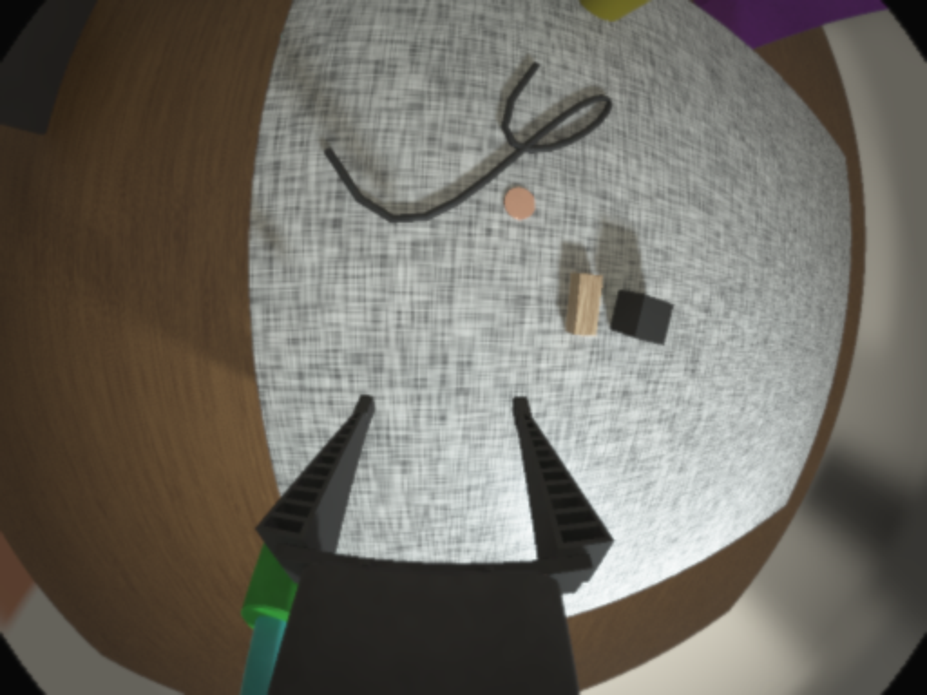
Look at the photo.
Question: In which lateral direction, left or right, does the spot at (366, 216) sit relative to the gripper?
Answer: Left.

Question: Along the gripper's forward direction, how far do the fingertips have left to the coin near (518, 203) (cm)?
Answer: About 9.3 cm.

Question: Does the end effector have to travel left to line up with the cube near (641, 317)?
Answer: No.

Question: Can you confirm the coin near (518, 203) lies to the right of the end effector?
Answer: Yes.

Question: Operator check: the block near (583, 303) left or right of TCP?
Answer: Right.

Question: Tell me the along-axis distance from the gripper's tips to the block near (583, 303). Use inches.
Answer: About 3.0 in.

